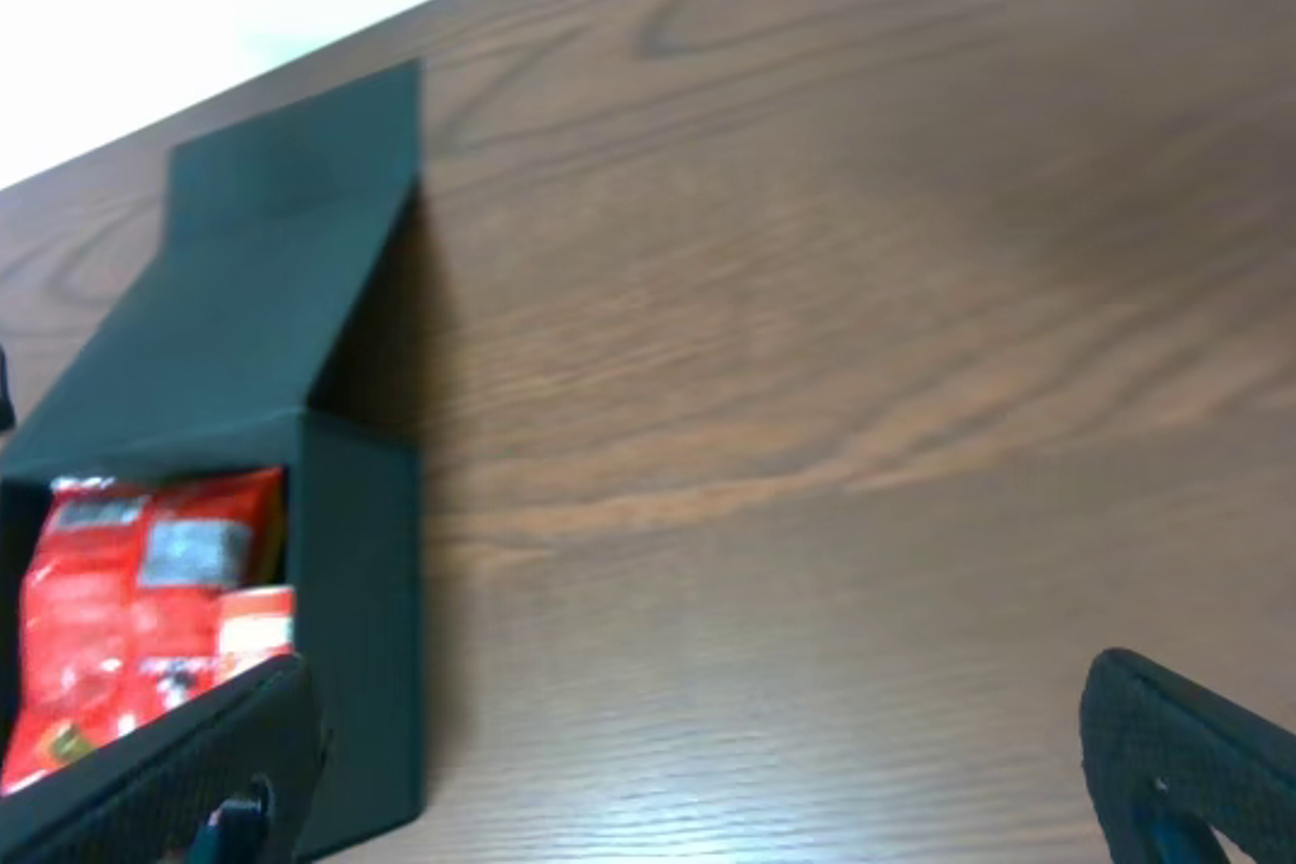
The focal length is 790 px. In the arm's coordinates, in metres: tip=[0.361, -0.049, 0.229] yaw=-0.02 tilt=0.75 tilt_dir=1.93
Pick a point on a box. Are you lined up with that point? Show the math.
Box: pixel (184, 397)
Spot straight below the gripper: (884, 656)
Error right in the picture ≈ -0.313 m
Error up in the picture ≈ 0.116 m
Picture right, in the arm's axes = (cos(yaw), sin(yaw)) = (cos(-0.02), sin(-0.02)) = (1.000, -0.020)
Picture up, in the arm's axes = (-sin(yaw), cos(yaw)) = (0.020, 1.000)
Move = error right × picture right + error up × picture up = -0.313 × (1.000, -0.020) + 0.116 × (0.020, 1.000) = (-0.311, 0.122) m
Goal = tip + move = (0.361, -0.049) + (-0.311, 0.122) = (0.050, 0.073) m
Length of the move = √((-0.311)² + 0.122²) = 0.334 m
Lined up (within 0.02 m)? 0.334 ≥ 0.02, so no
